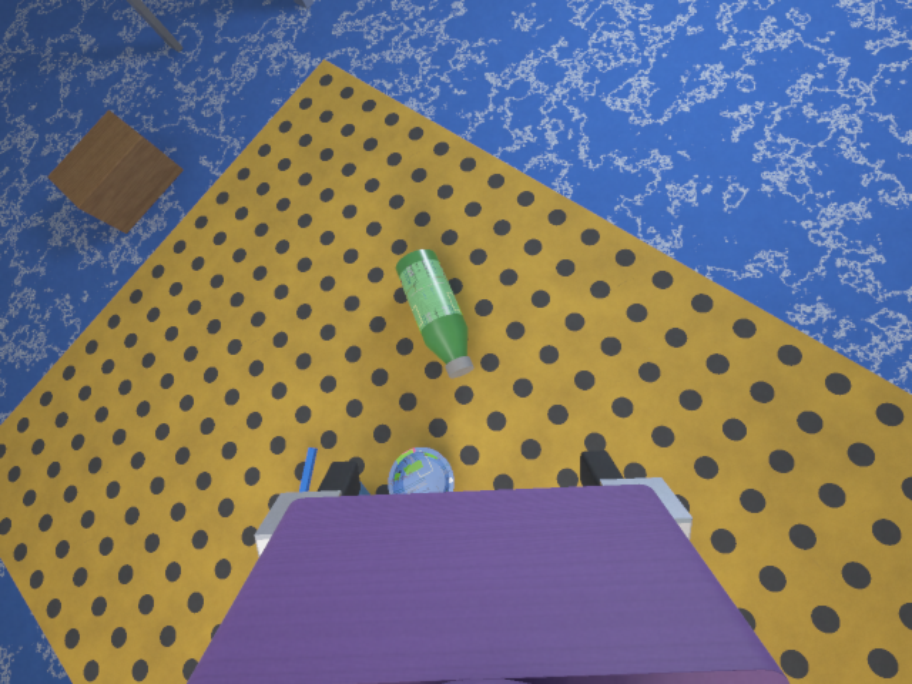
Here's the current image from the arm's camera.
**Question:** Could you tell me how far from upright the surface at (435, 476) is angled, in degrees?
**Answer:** 89

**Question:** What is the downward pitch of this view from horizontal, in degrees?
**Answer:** 71

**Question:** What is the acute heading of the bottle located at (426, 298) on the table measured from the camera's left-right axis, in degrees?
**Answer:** 68

